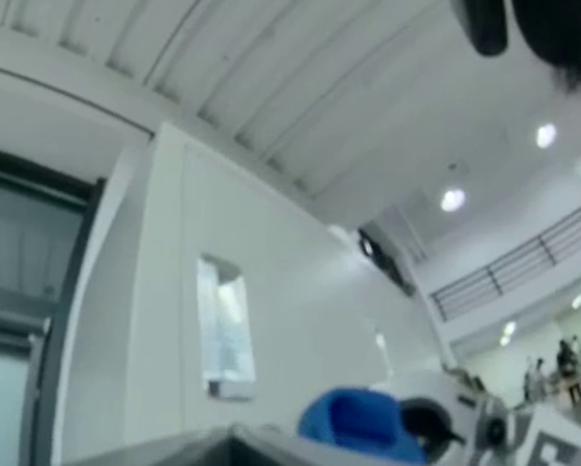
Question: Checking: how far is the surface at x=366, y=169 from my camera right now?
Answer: 1.67 m

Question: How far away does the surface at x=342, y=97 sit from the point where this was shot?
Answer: 1.40 m

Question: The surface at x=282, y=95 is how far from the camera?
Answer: 1.32 m

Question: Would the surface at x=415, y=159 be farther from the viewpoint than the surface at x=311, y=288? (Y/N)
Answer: Y

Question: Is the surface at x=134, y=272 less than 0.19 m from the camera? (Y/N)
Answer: Y

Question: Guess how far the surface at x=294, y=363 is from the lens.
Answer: 0.19 m

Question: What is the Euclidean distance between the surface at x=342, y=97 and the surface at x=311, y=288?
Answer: 1.38 m

